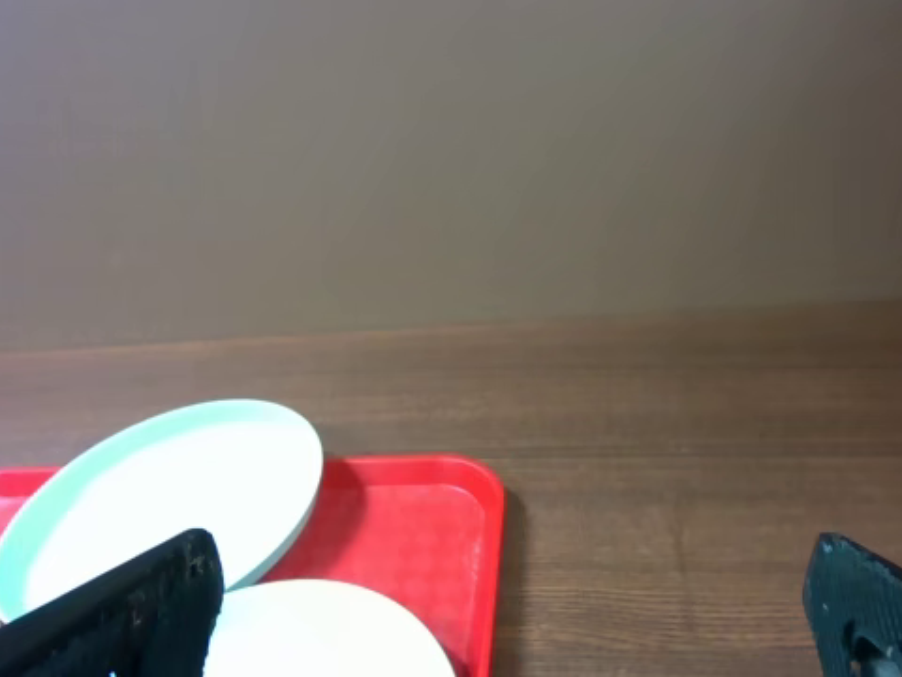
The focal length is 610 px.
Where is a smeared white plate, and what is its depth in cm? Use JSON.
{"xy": [211, 469], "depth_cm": 41.5}
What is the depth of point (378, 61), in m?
0.52
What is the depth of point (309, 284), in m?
0.62
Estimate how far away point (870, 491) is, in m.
0.36
